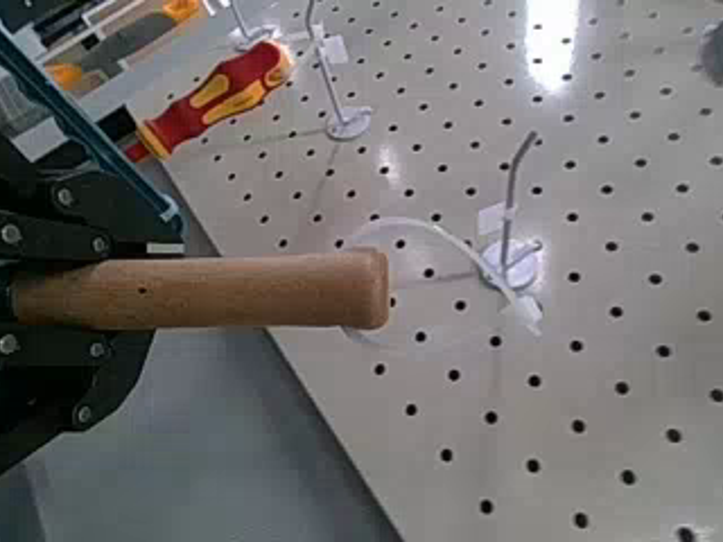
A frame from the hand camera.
- I'd like the distance from the camera to the spot at pixel (640, 109).
- 12.3 inches
- what depth is the spot at pixel (667, 240) at
- 10.3 inches
- Please determine how far apart the spot at pixel (667, 310) and the spot at pixel (141, 432) are.
- 12.6 inches
- Pick the farther one: the spot at pixel (141, 432) or the spot at pixel (667, 310).
- the spot at pixel (141, 432)
